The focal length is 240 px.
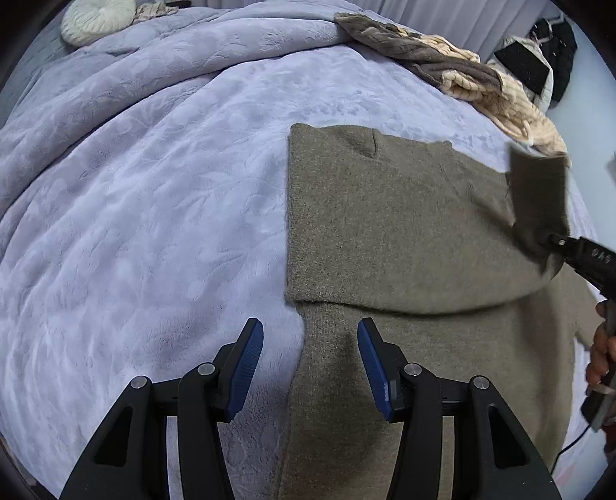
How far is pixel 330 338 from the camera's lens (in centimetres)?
14.2

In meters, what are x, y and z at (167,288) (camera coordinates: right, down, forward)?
(-0.098, 0.019, 0.142)

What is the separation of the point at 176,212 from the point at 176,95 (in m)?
0.206

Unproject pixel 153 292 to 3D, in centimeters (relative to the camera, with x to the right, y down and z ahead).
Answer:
(-10.9, 2.2, 13.9)

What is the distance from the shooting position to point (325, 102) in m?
0.235

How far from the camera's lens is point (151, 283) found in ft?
0.461

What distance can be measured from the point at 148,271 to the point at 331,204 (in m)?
0.148

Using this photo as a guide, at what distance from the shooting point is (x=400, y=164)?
0.699 feet

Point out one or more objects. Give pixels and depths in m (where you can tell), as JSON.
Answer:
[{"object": "olive knit sweater", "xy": [404, 239], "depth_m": 0.182}, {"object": "pale round cushion", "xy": [96, 19]}]

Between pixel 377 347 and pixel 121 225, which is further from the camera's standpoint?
pixel 121 225

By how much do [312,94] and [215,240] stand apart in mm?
216

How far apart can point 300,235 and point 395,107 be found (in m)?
0.245

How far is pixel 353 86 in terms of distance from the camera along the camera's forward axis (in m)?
0.263

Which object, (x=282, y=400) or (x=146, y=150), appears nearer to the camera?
(x=282, y=400)

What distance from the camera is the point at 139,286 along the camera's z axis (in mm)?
138

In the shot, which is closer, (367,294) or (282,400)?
(282,400)

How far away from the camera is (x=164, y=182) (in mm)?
170

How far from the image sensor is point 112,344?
11.9 centimetres
